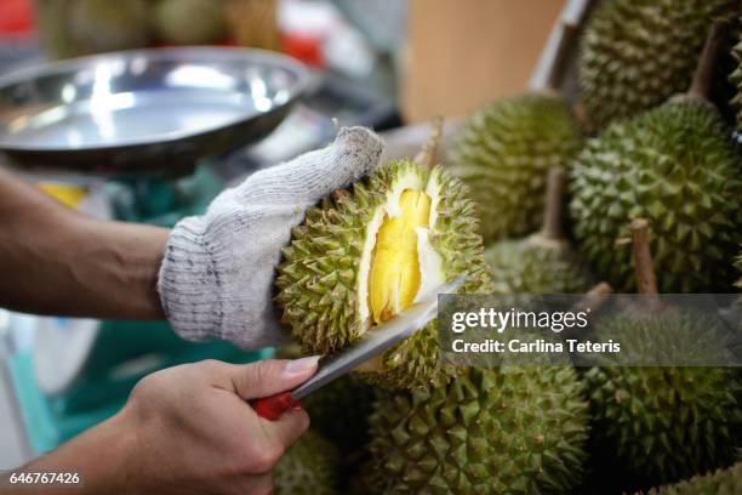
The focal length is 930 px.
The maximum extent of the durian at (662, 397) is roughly 21.9 cm.
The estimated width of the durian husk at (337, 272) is 16.5 cm.
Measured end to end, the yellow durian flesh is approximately 10.5 cm.
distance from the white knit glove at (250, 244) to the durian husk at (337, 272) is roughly 8.9 cm
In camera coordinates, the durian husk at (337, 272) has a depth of 70.5 cm.
